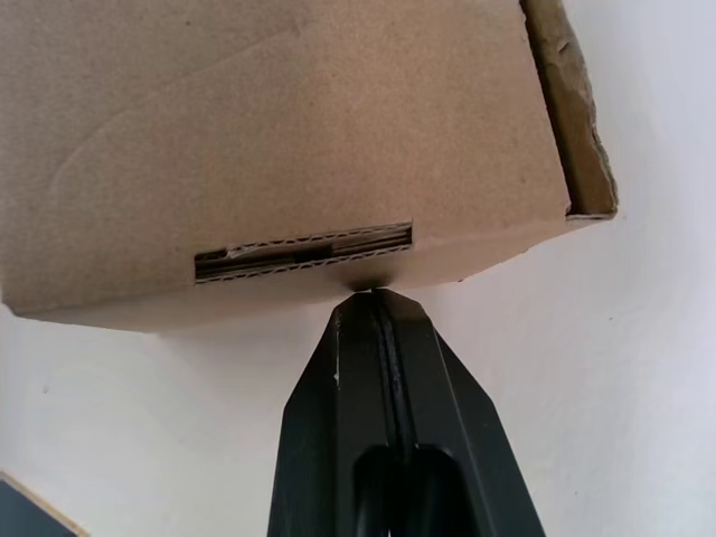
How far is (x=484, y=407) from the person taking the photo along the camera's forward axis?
64mm

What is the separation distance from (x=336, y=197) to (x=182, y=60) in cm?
3.1

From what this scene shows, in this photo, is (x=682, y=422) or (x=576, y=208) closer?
(x=576, y=208)

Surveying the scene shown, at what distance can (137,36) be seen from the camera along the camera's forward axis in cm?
6.5

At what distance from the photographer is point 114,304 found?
6.2cm

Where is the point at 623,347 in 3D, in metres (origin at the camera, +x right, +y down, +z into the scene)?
(0.083, 0.024, 0.134)

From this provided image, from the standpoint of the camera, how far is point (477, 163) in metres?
0.068

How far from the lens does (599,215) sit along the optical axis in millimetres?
76

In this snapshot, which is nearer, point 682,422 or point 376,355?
point 376,355

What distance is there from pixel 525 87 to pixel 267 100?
0.043m

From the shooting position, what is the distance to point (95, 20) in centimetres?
6.4

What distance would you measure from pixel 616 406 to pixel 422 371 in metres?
0.100

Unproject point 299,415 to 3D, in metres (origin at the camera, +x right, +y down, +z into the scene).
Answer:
(-0.007, 0.020, 0.061)

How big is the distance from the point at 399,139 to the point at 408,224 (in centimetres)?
1.4

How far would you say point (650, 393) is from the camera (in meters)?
0.132

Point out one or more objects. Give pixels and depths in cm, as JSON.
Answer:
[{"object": "cardboard", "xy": [303, 247], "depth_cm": 6.2}]

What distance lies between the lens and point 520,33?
76 millimetres
